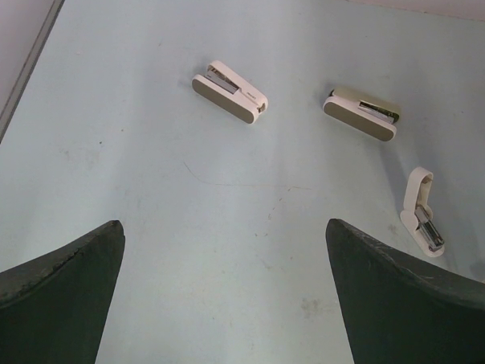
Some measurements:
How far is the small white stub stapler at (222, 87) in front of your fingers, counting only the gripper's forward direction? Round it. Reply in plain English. In the gripper's forward direction, the gap from the tips to the small white stub stapler at (222, 87) measures 32 centimeters.
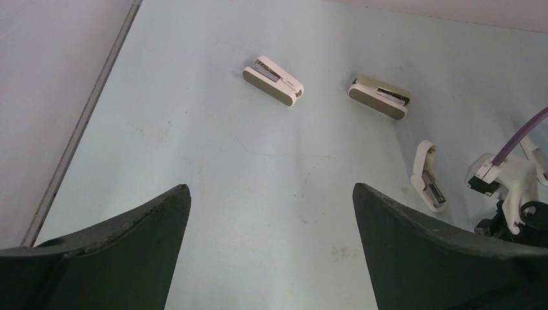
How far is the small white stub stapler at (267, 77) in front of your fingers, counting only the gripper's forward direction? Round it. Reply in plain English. In the gripper's forward direction, the gap from the tips to the small white stub stapler at (267, 77) measures 32 centimeters.
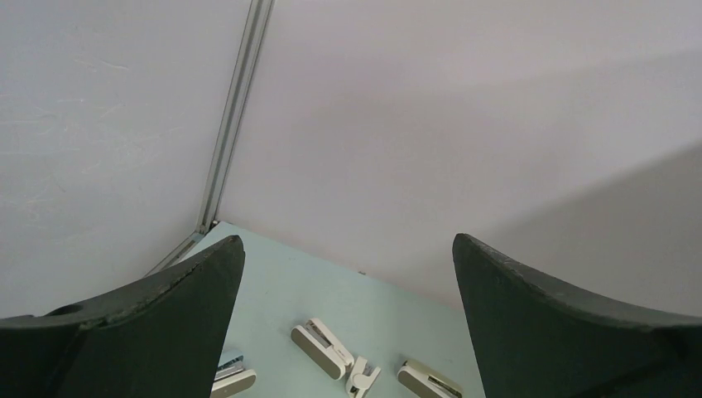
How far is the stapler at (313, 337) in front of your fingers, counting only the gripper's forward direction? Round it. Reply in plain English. In the gripper's forward direction, the gap from the tips to the stapler at (313, 337) measures 10 centimeters.
